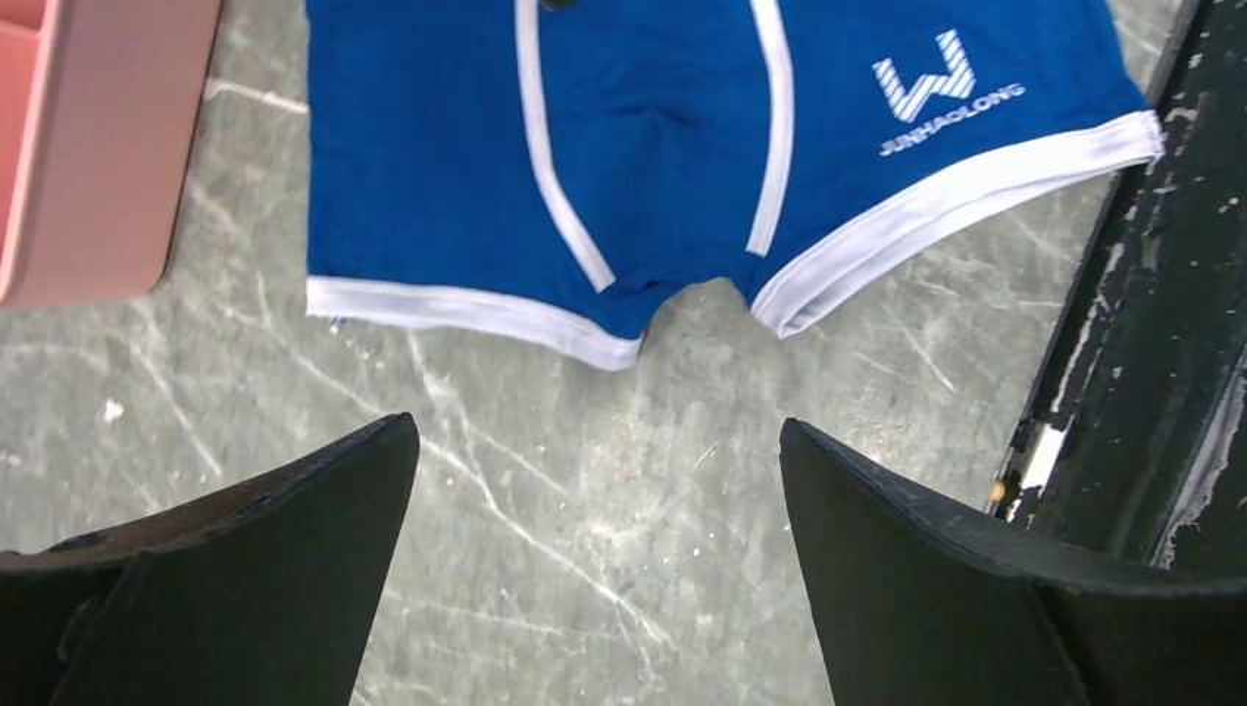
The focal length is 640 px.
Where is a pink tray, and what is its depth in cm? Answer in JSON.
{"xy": [102, 58], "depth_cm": 25.8}
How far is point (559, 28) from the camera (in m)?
0.287
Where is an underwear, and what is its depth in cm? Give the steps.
Pixel: (590, 155)
Endpoints: (311, 185), (1063, 185)
Apparent span = 1063 - 311 = 752 px
Actual span ~ 34.1 cm
Depth = focal length * actual span / apparent span = 640 * 34.1 / 752 = 29.0 cm
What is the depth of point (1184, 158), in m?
0.263
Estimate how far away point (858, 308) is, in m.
0.286
